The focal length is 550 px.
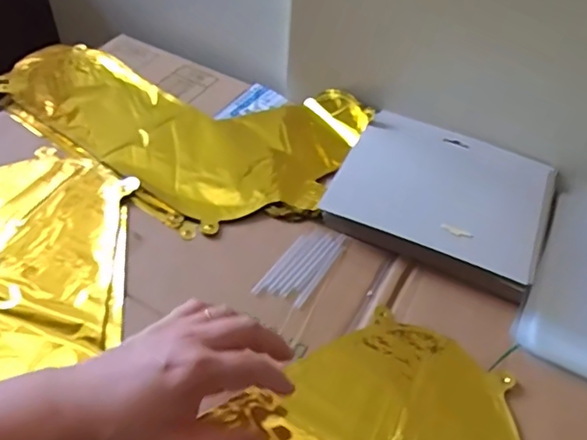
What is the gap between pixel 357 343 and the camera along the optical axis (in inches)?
17.76

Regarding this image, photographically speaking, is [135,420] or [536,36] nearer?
[135,420]

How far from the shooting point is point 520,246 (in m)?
0.49

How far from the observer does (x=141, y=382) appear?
305 mm

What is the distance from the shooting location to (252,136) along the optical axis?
0.62 m

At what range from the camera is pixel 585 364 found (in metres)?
0.45

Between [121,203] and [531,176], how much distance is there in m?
0.41

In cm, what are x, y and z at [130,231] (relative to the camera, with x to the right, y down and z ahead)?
(-15.5, 1.1, 51.7)

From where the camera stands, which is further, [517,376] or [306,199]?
[306,199]

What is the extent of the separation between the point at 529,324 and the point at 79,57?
605 mm

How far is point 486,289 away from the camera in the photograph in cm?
48.9

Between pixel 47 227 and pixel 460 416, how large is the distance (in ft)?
1.30

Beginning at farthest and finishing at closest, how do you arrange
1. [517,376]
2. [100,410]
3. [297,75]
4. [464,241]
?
[297,75] → [464,241] → [517,376] → [100,410]

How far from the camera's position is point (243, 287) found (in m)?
0.48

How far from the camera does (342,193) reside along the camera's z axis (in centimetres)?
52.7

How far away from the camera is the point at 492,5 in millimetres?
681

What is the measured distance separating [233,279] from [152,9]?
0.84m

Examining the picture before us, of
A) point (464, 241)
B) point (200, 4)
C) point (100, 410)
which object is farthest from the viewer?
point (200, 4)

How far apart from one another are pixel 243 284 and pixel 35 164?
260 millimetres

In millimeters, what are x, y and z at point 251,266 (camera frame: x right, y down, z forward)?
(-39, 43, 499)

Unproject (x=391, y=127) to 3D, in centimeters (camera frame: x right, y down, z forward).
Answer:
(10.9, -10.2, 60.5)

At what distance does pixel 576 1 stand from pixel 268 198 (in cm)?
45.3

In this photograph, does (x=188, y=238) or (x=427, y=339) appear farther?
(x=188, y=238)
